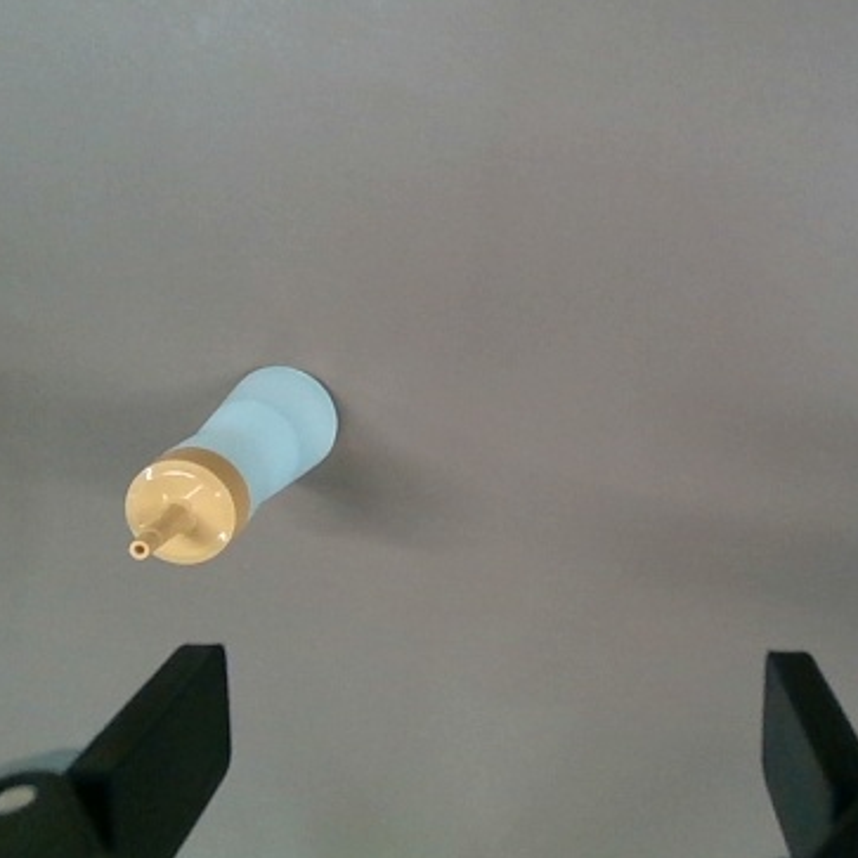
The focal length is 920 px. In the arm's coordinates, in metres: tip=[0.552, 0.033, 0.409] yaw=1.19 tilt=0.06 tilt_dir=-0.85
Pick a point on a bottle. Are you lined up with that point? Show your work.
Bottle: at (192, 499)
Spot straight below the gripper: (556, 324)
Offset right in the picture: about -0.167 m
Offset up in the picture: about -0.057 m
Picture right, in the arm's axes = (cos(yaw), sin(yaw)) = (cos(1.19), sin(1.19)) = (0.372, 0.928)
Picture up, in the arm's axes = (-sin(yaw), cos(yaw)) = (-0.928, 0.372)
Move = offset right * picture right + offset up * picture up = -0.167 * (0.372, 0.928) + (-0.057) * (-0.928, 0.372) = (-0.009, -0.176) m
New position = tip + move = (0.552, 0.033) + (-0.009, -0.176) = (0.543, -0.143) m
Length of the move = sqrt((-0.009)^2 + (-0.176)^2) = 0.176 m
Lined up (within 0.02 m)? 0.176 >= 0.02, so no
